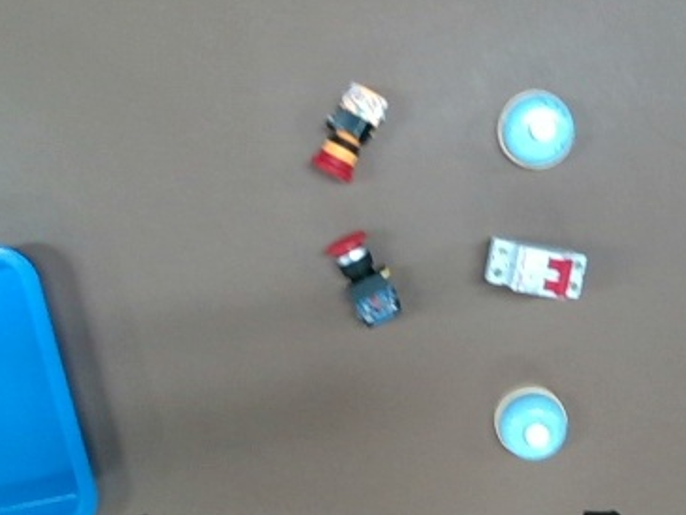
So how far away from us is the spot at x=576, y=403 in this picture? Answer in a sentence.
The estimated depth of the spot at x=576, y=403 from the camera is 0.640 m.
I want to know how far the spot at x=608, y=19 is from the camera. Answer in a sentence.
The spot at x=608, y=19 has a depth from the camera of 0.600 m.
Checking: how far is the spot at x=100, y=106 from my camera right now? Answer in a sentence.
The distance from the camera to the spot at x=100, y=106 is 0.650 m.
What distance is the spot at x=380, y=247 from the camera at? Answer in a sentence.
The camera's distance to the spot at x=380, y=247 comes out to 0.641 m.
